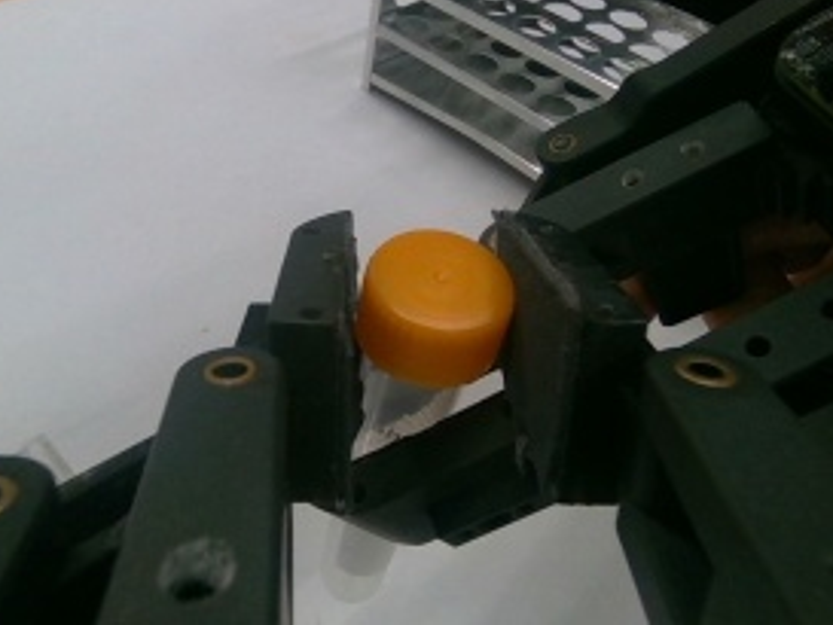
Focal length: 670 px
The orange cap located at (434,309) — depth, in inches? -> 3.5in
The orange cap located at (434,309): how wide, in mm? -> 20mm
